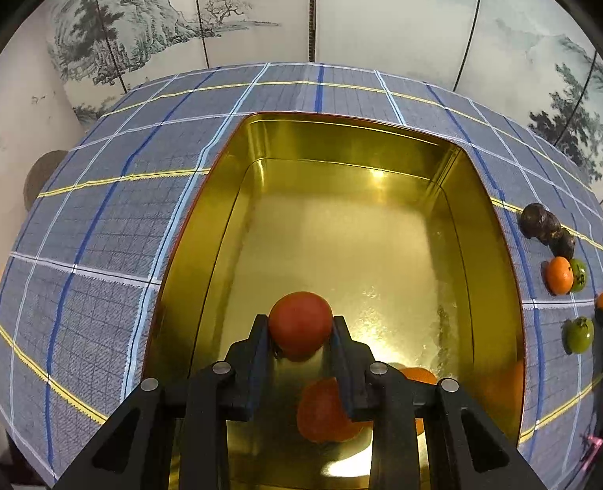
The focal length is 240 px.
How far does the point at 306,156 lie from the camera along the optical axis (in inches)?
7.62

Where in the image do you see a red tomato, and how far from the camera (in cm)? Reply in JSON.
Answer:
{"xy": [299, 322], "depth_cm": 10.2}

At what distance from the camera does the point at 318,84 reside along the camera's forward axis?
0.306 meters

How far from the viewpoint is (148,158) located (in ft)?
0.713

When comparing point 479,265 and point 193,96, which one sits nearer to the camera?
point 479,265

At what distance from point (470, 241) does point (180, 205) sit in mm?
227

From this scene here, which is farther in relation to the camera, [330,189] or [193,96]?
[193,96]

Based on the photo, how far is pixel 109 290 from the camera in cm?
13.9

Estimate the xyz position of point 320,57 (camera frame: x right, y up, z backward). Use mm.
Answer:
(61, 595, -596)

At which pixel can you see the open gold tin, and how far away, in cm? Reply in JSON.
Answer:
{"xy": [348, 149], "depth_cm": 18.4}

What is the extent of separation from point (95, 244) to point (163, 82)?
42.1 centimetres

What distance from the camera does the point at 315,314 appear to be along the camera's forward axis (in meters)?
0.104

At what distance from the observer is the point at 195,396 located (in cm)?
5.7

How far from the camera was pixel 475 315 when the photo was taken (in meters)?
0.126

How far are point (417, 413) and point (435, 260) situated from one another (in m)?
0.121

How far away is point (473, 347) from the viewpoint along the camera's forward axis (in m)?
0.120

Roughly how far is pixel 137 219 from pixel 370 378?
20.5cm

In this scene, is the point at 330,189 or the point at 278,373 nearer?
the point at 278,373

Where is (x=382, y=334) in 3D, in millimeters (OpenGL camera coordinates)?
(48, -52, -129)
